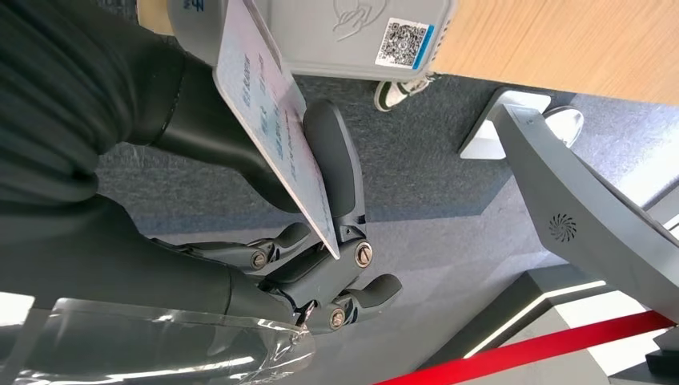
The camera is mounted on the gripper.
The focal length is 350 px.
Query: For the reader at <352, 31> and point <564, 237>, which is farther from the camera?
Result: Point <564, 237>.
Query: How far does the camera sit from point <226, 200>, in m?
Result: Approximately 1.282 metres.
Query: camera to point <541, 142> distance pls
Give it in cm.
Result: Approximately 125.1 centimetres.
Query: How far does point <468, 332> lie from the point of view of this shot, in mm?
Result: Approximately 3892 millimetres.
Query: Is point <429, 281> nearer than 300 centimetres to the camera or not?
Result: Yep.
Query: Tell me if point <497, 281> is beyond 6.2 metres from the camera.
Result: Nope.
